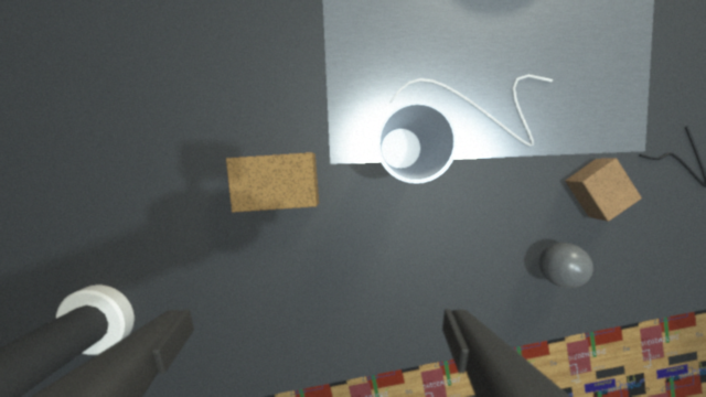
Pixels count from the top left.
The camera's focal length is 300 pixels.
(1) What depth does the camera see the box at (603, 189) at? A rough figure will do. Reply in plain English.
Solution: Its depth is about 0.37 m.
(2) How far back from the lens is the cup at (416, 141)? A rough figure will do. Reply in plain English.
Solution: Around 0.39 m.
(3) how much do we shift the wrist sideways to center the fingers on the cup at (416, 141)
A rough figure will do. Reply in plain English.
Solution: Around 0.09 m right.
